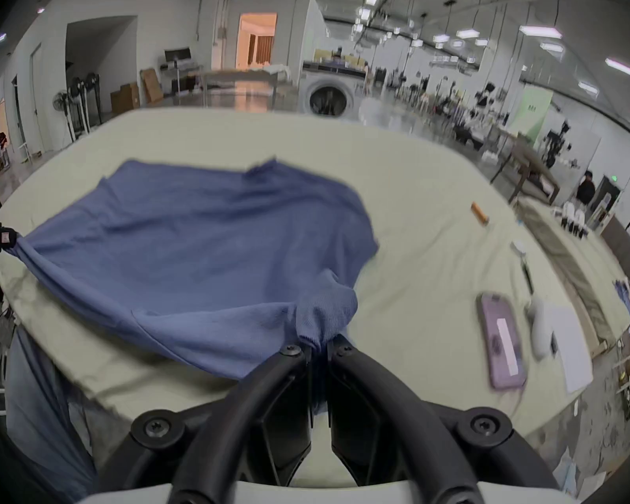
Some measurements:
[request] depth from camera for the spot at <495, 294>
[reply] 12.3 inches.
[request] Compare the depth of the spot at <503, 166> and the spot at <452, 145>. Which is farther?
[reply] The spot at <452, 145>.
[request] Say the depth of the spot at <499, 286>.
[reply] 13.1 inches.
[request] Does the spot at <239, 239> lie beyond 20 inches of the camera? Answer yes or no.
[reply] No.
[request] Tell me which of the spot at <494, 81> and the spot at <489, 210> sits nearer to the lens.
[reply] The spot at <489, 210>.
